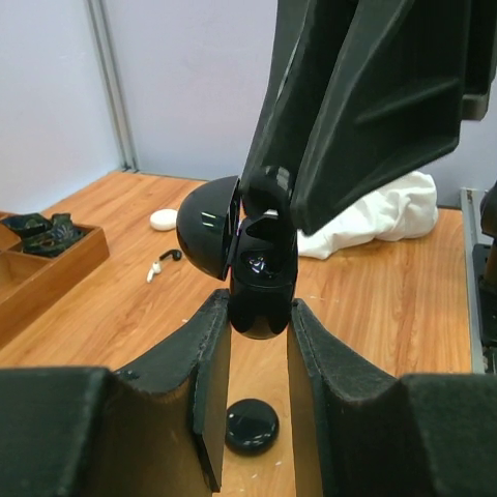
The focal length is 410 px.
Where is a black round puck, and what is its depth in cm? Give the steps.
Location: (250, 424)
Opposite edges: (252, 399), (252, 455)
Span in the image = 455 - 399 = 56 px
Real span ~ 4.5 cm
Distance = focal length * real span / span in the image = 410 * 4.5 / 56 = 32.9 cm
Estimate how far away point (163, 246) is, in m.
0.61
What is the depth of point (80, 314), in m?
0.48
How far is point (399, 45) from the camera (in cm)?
12.7
